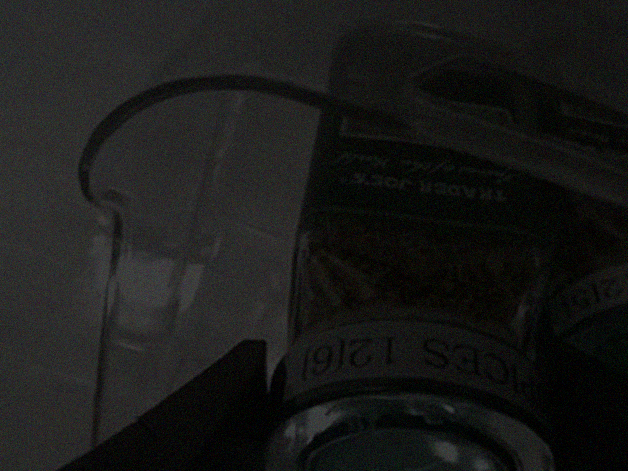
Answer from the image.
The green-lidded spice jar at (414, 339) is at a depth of 0.08 meters.
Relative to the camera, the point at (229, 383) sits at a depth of 0.09 meters.
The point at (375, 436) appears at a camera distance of 0.08 meters.
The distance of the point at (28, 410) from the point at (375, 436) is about 0.34 meters.
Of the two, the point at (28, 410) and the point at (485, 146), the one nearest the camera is the point at (485, 146).
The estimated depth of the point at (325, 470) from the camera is 0.09 meters.
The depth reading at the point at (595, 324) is 0.12 meters.
